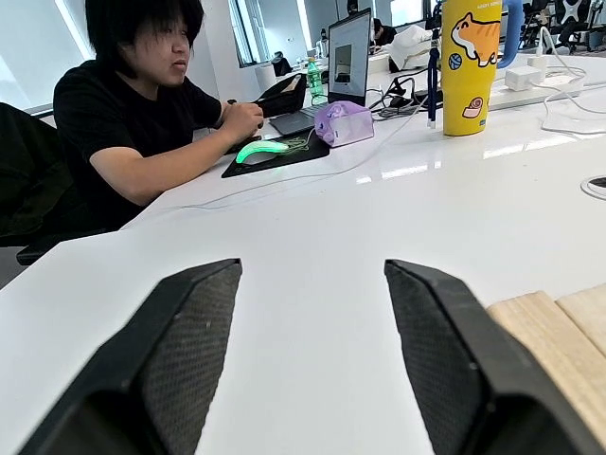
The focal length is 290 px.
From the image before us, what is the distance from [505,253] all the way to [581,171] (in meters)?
0.186

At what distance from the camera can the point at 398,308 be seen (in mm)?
91

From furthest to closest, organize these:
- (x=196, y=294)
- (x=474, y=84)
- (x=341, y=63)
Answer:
(x=341, y=63) → (x=474, y=84) → (x=196, y=294)

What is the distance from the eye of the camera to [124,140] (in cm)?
63.0

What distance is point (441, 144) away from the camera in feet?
1.588

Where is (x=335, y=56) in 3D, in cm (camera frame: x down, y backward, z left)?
(-63.0, -94.5, -8.7)

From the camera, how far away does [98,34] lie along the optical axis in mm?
618

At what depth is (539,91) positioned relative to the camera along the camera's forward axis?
0.546m

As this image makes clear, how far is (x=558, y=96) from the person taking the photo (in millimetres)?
542

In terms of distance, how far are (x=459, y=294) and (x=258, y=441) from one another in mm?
149

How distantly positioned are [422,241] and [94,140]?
690 mm

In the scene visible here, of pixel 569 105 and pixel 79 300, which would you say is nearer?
pixel 79 300

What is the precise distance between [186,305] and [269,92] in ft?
4.175

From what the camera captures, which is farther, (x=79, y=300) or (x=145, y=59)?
(x=145, y=59)

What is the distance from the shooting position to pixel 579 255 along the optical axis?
0.218 metres

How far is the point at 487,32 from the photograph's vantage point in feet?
1.353

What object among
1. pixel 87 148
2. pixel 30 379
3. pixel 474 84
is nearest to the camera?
pixel 30 379

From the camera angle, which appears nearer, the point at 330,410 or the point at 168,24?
the point at 330,410

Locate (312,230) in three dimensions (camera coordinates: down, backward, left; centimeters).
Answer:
(-2.0, -34.2, -0.4)

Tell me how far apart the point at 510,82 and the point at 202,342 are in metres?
0.728

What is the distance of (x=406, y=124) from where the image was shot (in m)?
0.644

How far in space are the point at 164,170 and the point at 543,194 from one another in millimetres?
649

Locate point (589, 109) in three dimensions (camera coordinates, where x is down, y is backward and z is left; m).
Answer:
(-0.229, -0.467, -0.464)
